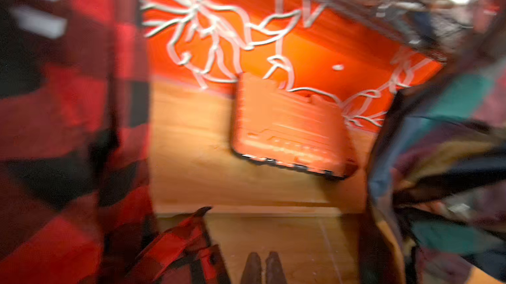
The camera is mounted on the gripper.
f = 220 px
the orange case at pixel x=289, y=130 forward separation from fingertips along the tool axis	0.33 m
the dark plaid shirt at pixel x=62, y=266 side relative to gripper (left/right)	Left
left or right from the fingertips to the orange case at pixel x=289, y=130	Right
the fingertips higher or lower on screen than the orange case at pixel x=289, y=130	Lower
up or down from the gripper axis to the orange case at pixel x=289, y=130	Down
